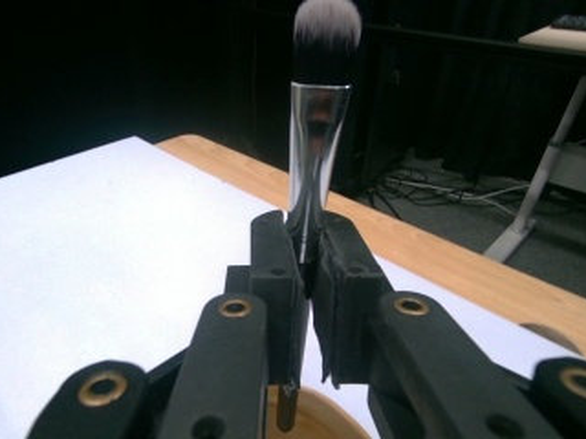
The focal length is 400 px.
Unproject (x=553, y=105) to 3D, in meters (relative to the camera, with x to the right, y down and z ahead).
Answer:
(1.034, -0.456, 1.655)

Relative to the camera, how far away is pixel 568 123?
130.1 cm

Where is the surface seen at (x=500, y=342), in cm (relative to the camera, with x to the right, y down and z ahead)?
(15.1, 9.0, 30.1)

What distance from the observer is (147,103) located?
3.738 feet

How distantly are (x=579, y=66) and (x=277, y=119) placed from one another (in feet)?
2.953

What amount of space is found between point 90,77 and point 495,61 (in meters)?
0.958

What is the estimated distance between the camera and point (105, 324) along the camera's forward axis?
288 millimetres

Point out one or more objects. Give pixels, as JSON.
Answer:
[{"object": "makeup brush", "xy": [319, 117]}]

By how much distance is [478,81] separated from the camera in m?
1.766

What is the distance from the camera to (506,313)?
0.353 metres

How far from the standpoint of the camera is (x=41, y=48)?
83.2cm

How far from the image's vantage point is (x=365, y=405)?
0.826 feet

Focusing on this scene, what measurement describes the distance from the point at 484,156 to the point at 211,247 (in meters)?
1.816

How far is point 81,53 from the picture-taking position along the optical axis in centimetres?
91.5

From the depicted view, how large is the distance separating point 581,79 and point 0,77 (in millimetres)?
1537

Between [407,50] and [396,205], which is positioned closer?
[407,50]

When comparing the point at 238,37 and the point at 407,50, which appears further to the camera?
the point at 407,50

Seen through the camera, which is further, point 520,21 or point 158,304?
point 520,21
